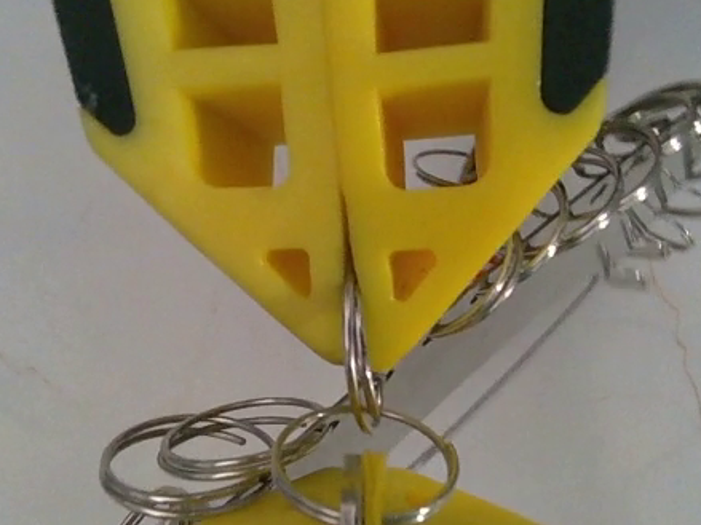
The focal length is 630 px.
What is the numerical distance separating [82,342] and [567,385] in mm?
211

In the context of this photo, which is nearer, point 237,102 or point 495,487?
point 237,102

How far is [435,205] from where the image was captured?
2.46 inches

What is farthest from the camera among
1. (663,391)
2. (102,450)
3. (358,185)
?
(102,450)

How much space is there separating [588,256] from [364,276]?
19.0cm

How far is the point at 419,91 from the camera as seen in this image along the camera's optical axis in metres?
0.060

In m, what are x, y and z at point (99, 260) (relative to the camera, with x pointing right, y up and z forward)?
(-0.116, 0.001, 0.290)

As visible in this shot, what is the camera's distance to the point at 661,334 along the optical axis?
22.5 centimetres

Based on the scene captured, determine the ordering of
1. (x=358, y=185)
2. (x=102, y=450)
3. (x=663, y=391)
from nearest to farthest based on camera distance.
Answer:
(x=358, y=185)
(x=663, y=391)
(x=102, y=450)

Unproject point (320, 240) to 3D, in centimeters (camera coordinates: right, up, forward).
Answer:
(-0.3, 0.2, 6.5)

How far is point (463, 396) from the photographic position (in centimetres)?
24.0

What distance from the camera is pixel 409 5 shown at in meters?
0.063

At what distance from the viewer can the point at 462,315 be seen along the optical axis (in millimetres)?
236

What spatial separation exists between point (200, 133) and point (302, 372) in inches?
7.95

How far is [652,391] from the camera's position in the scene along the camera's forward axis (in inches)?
8.80

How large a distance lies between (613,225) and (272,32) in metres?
0.196

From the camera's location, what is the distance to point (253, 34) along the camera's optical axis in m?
0.070

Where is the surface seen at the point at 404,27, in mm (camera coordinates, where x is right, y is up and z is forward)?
(6, 25, 68)

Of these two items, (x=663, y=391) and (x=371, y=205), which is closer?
(x=371, y=205)

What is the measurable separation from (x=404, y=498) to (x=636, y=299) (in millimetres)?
179

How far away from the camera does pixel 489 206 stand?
0.062 metres

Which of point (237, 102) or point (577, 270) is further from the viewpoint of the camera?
point (577, 270)

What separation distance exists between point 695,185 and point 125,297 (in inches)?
9.43
